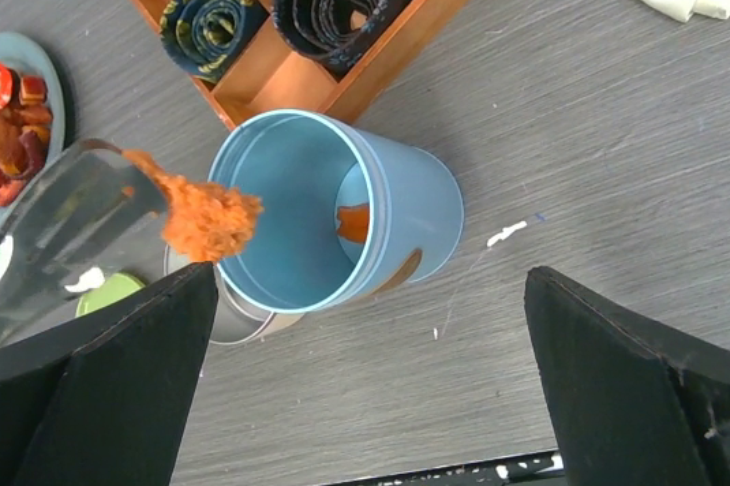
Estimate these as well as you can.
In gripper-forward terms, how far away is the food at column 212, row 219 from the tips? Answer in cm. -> 6.7
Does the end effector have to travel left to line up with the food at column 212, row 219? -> yes
